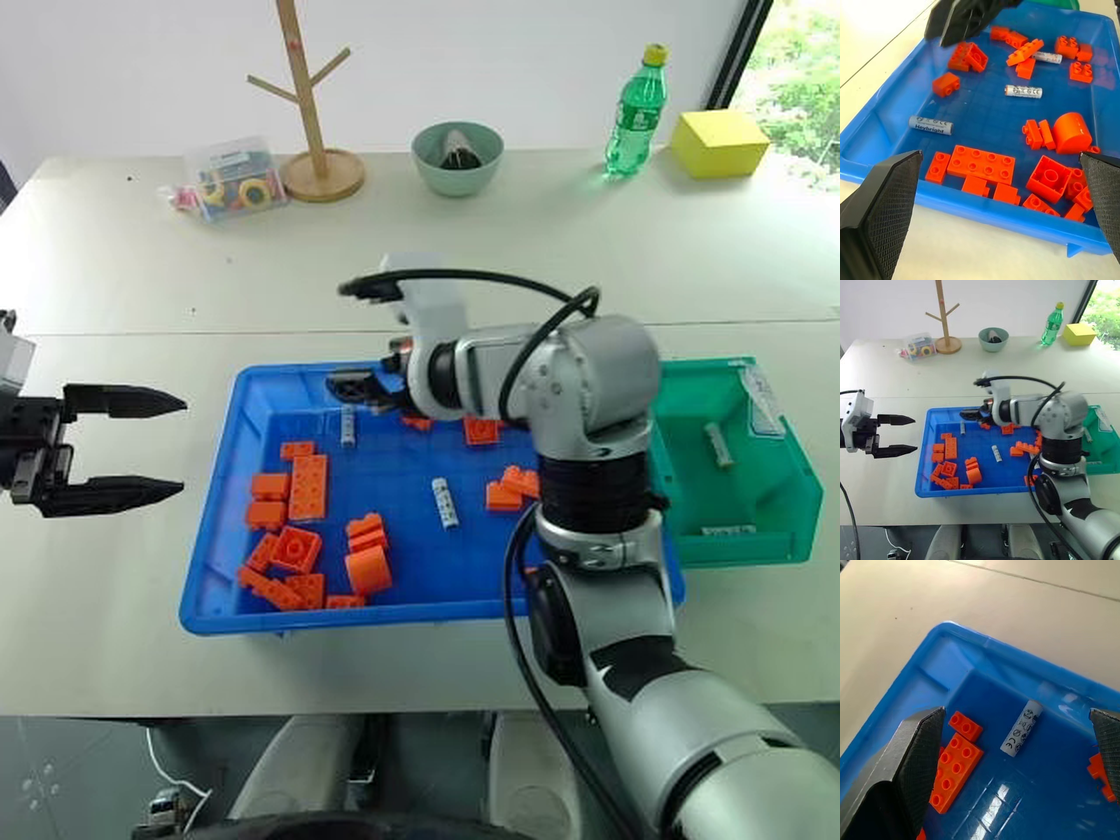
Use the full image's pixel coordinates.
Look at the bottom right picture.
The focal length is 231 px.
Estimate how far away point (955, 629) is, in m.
0.19
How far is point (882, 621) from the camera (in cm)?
35.3
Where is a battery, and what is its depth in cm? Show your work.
Pixel: (1021, 727)
Edge pixels: (1006, 753), (1037, 702)
Span in the image = √((1037 − 1006)² + (753 − 702)²) = 60 px
Real span ≈ 4.7 cm
Distance from the camera = focal length × real span ÷ span in the image = 231 × 4.7 ÷ 60 = 18.1 cm
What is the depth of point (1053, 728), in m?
0.18
